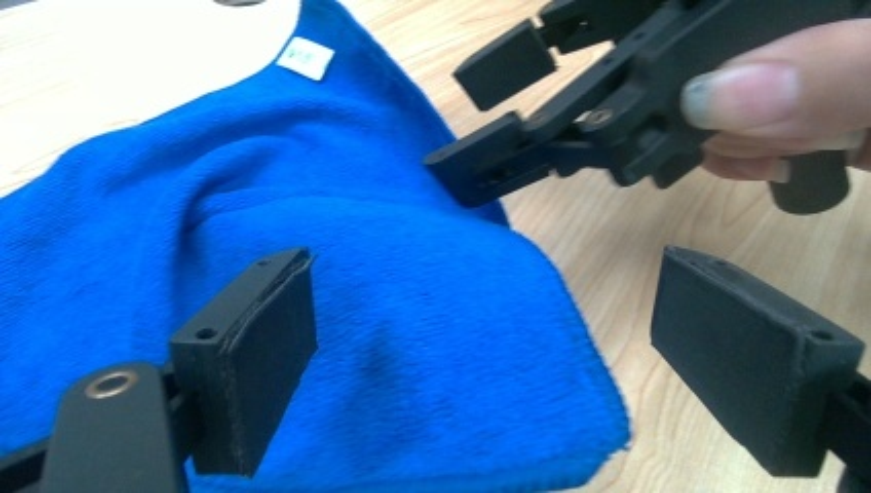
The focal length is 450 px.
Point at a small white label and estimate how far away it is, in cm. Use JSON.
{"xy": [307, 56], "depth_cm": 27.4}
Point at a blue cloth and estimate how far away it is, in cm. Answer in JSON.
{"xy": [383, 415], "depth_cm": 12.3}
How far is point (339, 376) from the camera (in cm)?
12.2
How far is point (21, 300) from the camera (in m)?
0.173
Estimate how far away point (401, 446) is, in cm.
11.9
